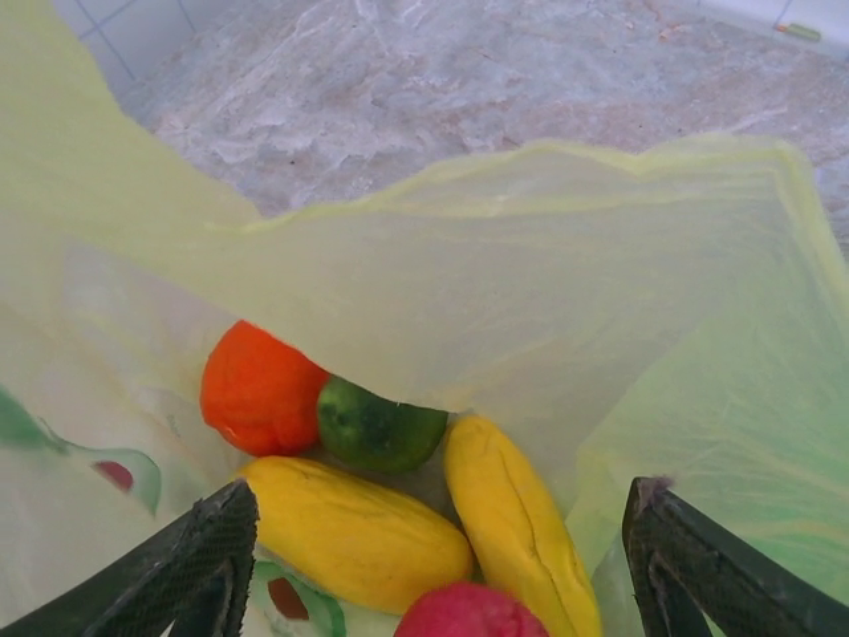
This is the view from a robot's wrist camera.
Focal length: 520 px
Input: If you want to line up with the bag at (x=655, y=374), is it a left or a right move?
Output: right
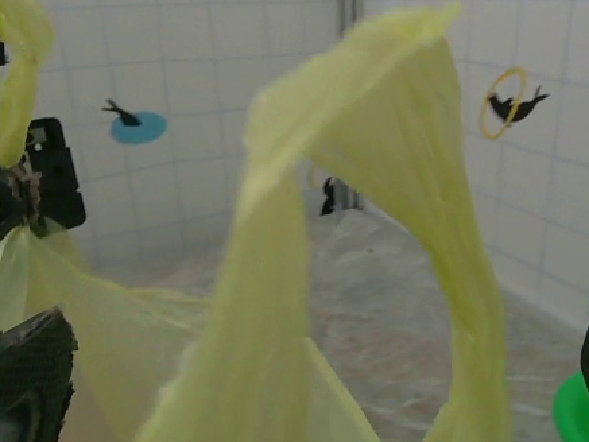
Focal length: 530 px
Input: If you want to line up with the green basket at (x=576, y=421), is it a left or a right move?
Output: right
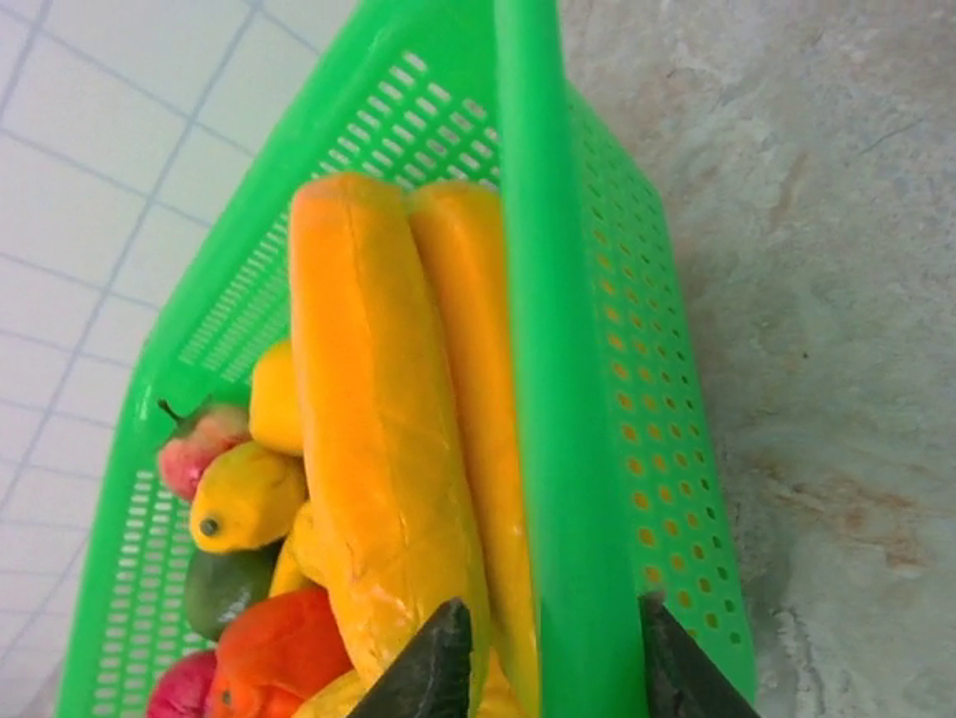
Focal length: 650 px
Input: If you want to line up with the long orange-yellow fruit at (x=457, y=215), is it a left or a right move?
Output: left
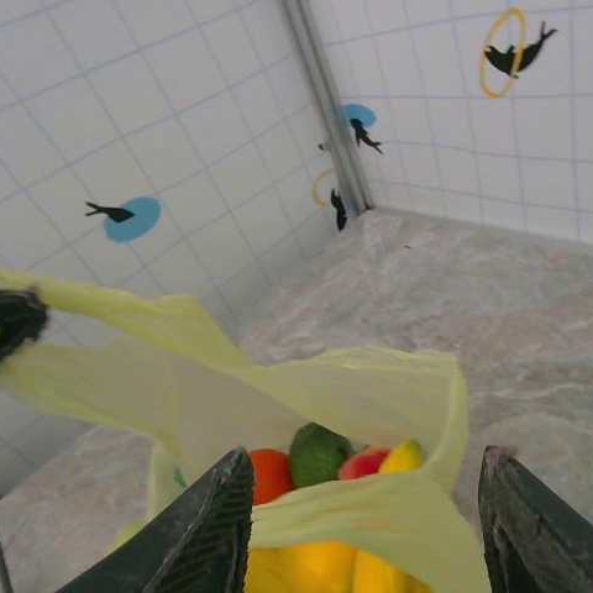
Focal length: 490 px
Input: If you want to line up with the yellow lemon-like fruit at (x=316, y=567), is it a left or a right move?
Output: left
